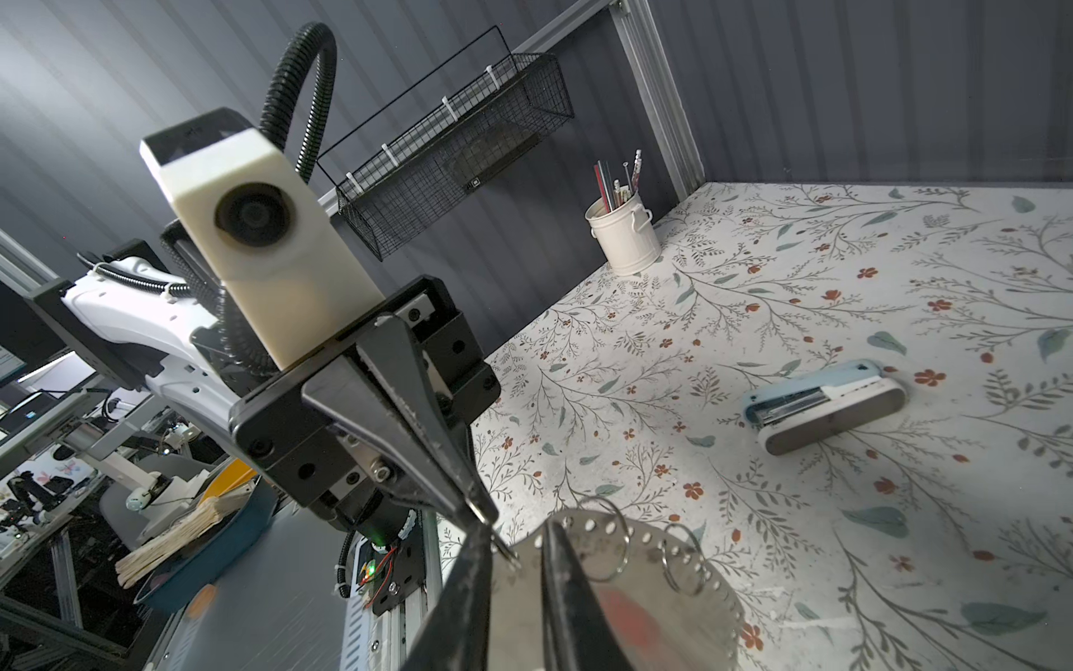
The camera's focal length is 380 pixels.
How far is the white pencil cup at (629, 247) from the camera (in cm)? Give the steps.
Physical size ≈ 11.1 cm
Edge pixels: (617, 208), (638, 272)
Size in the image = sqrt((638 - 617)^2 + (272 - 208)^2) = 67 px
Distance from the camera = focal length * physical size / size in the image = 380 * 11.1 / 67 = 63.0 cm
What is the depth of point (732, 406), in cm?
37.6
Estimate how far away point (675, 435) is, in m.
0.389
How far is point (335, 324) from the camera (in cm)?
16.5
